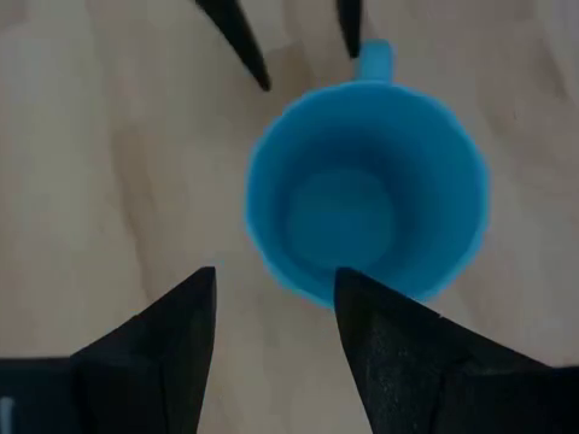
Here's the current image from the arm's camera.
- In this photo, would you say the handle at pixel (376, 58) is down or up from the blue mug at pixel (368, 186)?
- up
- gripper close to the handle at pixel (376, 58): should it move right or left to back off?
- left
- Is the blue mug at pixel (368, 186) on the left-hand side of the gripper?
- no
